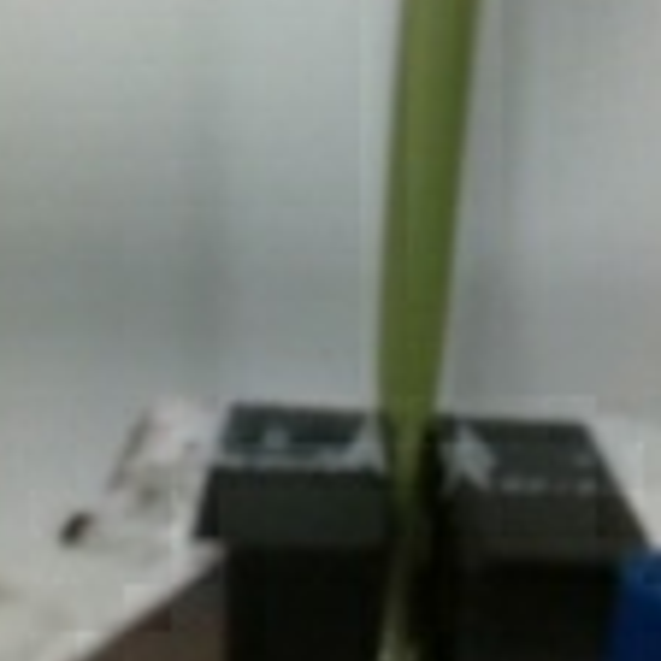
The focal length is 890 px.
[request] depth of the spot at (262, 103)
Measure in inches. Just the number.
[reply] 4.8
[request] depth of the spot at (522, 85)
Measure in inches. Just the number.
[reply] 4.7
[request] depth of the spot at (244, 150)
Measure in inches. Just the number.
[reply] 4.8
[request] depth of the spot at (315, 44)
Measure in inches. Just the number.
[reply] 4.7
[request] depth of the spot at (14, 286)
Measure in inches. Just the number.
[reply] 5.0
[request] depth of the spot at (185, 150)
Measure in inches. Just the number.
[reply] 4.9
